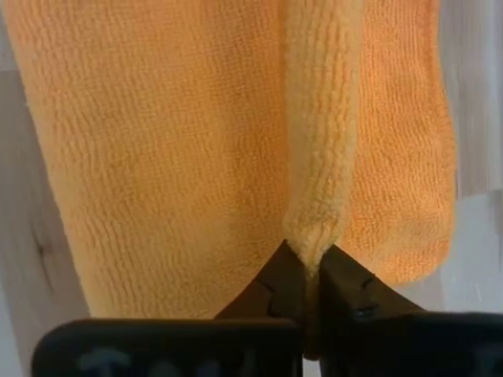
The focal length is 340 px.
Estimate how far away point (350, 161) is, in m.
0.11
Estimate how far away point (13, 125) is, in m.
0.11
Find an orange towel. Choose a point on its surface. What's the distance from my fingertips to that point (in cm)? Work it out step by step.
Where the fingertips would meet: at (299, 248), depth ≈ 10.9 cm
Orange towel: at (238, 115), depth ≈ 12.2 cm
Ahead = object depth - fingertip depth = 12.2 - 10.9 = 1.3 cm
Right of the fingertips ≈ -2.0 cm
Down from the fingertips ≈ -4.5 cm
Total distance = √(ahead² + right² + down²) = √(1.3² + (-2.0)² + (-4.5)²) = 5.1 cm
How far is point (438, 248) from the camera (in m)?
0.15
